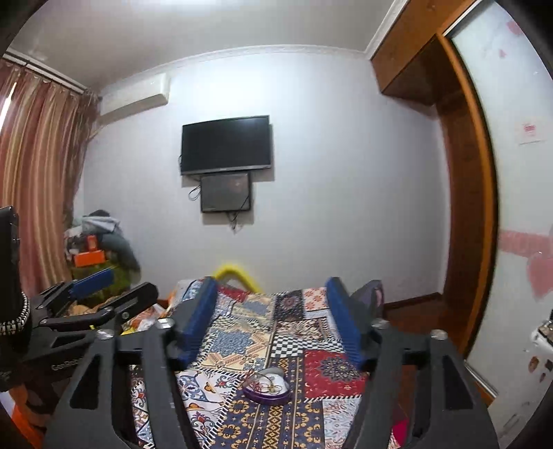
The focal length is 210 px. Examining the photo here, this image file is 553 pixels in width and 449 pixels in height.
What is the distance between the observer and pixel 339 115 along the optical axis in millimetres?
1563

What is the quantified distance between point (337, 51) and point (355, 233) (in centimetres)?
180.7

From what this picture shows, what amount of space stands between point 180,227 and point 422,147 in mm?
2350

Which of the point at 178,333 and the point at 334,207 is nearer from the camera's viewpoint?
the point at 178,333

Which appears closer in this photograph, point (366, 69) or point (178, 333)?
point (178, 333)

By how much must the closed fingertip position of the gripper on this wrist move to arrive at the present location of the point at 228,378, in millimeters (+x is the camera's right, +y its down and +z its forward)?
(-99, 322, 282)

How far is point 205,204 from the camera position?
5.207 feet

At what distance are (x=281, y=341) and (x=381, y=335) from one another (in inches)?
21.85

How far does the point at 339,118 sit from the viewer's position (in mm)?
1566

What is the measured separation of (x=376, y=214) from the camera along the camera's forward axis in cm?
162.3

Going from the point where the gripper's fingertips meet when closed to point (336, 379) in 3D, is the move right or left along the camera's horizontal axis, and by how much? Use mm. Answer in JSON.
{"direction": "right", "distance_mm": 147}

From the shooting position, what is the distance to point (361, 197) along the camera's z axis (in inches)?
63.56

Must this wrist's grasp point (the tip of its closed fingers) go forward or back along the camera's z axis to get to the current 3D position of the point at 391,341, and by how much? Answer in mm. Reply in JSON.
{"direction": "back", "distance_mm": 56}

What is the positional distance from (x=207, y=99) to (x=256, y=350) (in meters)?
1.897

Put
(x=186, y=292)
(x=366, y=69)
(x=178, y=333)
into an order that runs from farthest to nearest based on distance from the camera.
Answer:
(x=366, y=69) > (x=186, y=292) > (x=178, y=333)

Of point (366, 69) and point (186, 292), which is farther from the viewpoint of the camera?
point (366, 69)

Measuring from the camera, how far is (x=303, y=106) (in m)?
1.568

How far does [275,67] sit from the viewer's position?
154.1cm

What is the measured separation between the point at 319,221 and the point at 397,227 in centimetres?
72.8

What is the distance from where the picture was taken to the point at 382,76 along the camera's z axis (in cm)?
138.7

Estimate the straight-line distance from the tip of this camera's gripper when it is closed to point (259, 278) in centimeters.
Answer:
161.2

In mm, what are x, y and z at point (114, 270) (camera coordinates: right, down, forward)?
(-1353, 367, 1484)

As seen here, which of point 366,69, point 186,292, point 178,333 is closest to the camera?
point 178,333

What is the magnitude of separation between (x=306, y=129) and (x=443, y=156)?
1439 millimetres

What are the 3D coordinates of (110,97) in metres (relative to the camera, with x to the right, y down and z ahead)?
(-1.708, -1.403, 1.476)

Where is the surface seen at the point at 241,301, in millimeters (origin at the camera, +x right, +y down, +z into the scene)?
(-133, 342, 954)

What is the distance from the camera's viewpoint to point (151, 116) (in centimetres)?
161.1
